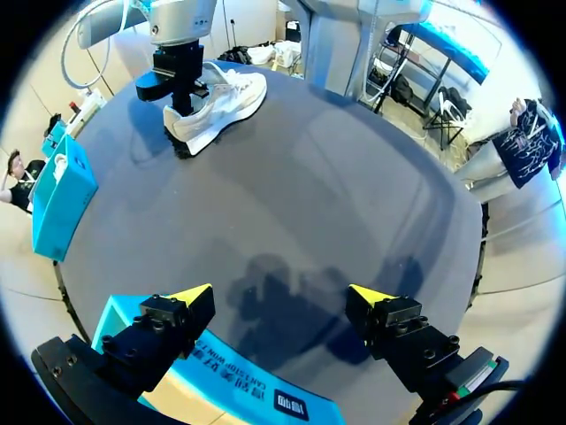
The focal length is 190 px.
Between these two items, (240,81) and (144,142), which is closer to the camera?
(240,81)

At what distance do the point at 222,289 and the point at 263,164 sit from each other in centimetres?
24.2

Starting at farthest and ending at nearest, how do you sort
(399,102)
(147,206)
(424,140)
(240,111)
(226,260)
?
(399,102)
(424,140)
(240,111)
(147,206)
(226,260)

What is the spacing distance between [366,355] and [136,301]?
1.225ft

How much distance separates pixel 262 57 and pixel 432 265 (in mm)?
2616

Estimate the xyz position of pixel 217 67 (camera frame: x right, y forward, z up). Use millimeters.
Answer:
(-128, 268, 297)

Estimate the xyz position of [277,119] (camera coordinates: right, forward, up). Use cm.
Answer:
(-1.0, 39.9, 23.0)

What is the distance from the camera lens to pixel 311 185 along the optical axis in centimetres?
34.1

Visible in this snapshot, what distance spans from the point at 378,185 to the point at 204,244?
0.352 metres

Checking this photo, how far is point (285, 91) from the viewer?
17.36 inches

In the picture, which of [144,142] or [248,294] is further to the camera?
[144,142]

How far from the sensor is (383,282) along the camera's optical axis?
0.282 m

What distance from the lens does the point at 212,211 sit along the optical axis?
12.65 inches

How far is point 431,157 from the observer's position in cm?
38.6

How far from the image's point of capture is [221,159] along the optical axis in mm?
358

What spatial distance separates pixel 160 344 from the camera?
0.131 ft

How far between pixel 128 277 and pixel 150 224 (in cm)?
12.5

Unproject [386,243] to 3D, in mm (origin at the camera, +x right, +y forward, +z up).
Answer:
(197, 307, -49)

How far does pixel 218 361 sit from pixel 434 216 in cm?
50.1

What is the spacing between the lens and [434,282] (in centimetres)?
27.8

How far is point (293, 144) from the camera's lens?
373 mm

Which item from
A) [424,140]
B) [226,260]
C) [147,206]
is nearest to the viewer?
[226,260]

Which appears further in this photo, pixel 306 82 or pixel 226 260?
pixel 306 82
